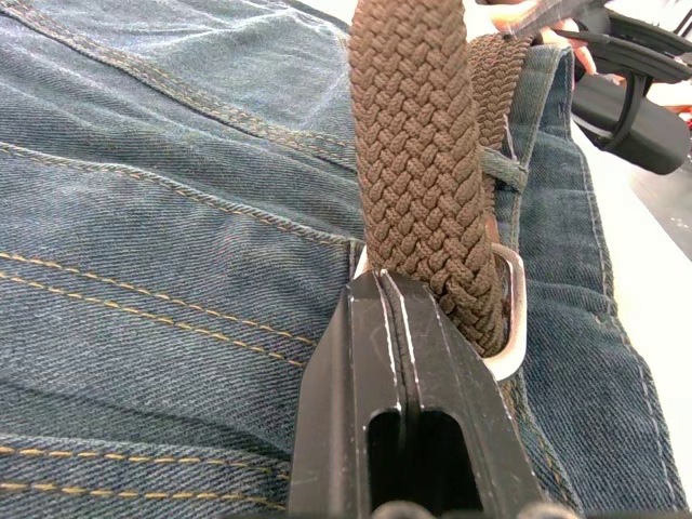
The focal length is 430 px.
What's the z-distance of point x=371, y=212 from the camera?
9.3 centimeters

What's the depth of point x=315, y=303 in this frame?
10.5 centimeters

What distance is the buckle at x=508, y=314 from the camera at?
9.3 centimeters

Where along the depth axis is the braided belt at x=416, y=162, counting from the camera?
8.8 centimeters

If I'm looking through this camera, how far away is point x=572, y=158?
19.5 centimeters

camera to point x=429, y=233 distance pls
8.7 centimeters

